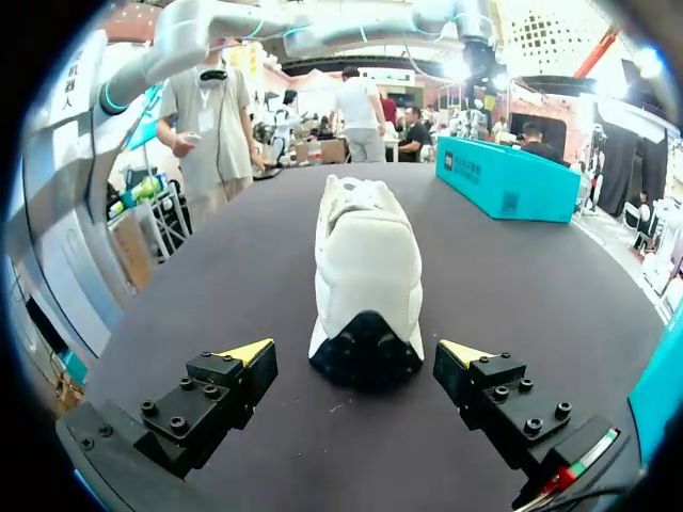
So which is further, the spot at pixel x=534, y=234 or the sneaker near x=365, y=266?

the spot at pixel x=534, y=234

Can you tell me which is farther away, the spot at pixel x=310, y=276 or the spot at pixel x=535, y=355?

the spot at pixel x=310, y=276

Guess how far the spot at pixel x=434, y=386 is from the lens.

about 5.8 inches

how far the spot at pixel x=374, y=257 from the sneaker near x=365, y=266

about 0.2 inches

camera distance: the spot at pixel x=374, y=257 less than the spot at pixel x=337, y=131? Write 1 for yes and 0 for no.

1

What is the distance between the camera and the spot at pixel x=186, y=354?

about 6.5 inches

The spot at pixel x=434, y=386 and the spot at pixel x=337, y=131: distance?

about 122.0 inches

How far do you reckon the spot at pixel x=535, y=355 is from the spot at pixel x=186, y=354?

about 13.5 inches

